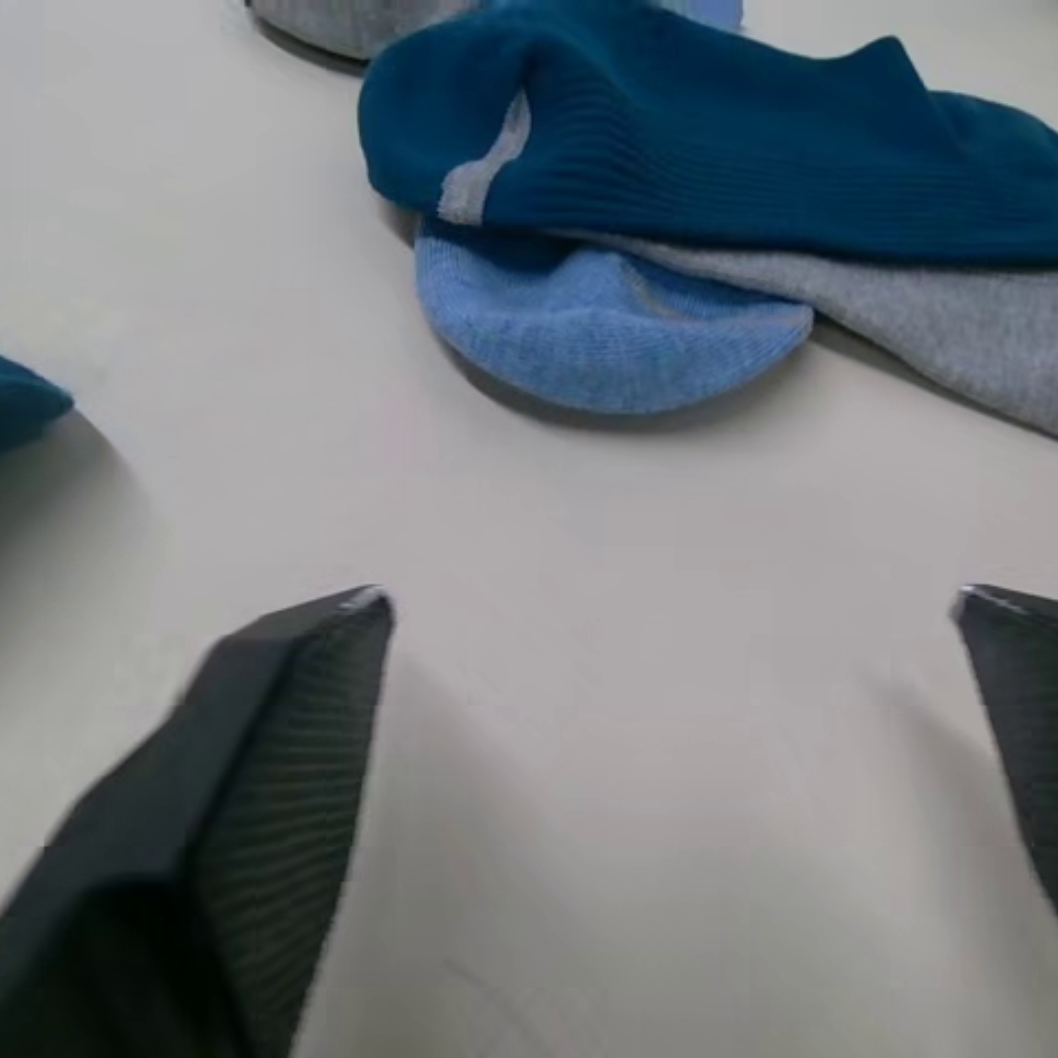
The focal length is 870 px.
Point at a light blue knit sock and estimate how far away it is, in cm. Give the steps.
Position in the image: (587, 329)
Edges: (419, 293), (771, 367)
Size in the image = sqrt((771 - 419)^2 + (367 - 293)^2) = 360 px
Actual size ≈ 6.6 cm
Depth = focal length * actual size / size in the image = 870 * 6.6 / 360 = 15.9 cm
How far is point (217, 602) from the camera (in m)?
0.120
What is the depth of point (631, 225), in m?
0.174
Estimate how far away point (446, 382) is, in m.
0.155
